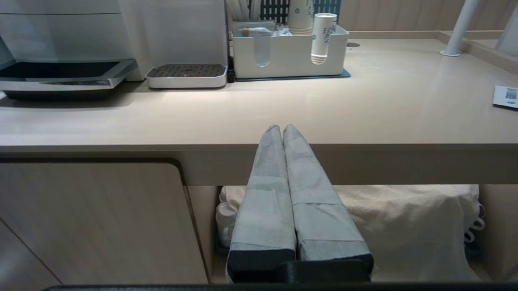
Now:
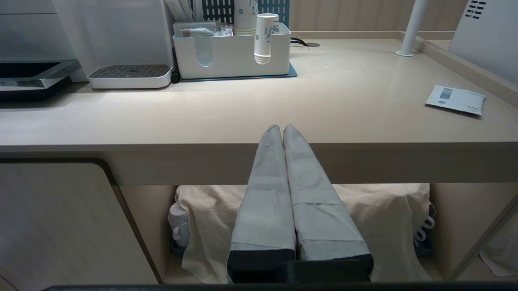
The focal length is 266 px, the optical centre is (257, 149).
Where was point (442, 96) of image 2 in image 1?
[507, 96]
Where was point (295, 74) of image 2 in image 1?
[348, 74]
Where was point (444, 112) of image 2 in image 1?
[513, 113]
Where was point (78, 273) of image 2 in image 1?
[130, 273]
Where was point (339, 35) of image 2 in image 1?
[377, 35]
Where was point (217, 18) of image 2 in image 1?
[274, 18]
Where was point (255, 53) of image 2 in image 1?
[312, 53]
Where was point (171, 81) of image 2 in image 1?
[227, 80]
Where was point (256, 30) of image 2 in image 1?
[313, 30]
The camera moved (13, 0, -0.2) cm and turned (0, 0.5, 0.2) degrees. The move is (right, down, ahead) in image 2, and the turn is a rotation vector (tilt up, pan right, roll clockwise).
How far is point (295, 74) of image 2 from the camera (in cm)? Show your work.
Match in image 1: (348, 74)
Lens distortion: small
Without the rotation = (348, 74) rotated by (0, -0.5, -0.2) degrees = (345, 74)
Disparity in x = 345 - 295 = 50 px
Pixels from centre = 345 - 257 = 88 px
Depth = (focal length × move right - pixels from centre × move ahead) / disparity = (266 × 13 - 88 × (-0.2)) / 50 = (3458 - (-17.6)) / 50 = 3475.6 / 50 = 69.5 cm
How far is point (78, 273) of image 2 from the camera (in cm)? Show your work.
Match in image 1: (130, 273)
Lens distortion: small
Without the rotation = (130, 273) rotated by (0, -0.5, -0.2) degrees = (128, 274)
Disparity in x = 128 - 78 = 50 px
Pixels from centre = 128 - 257 = -129 px
Depth = (focal length × move right - pixels from centre × move ahead) / disparity = (266 × 13 - (-129) × (-0.2)) / 50 = (3458 - 25.8) / 50 = 3432.2 / 50 = 68.6 cm
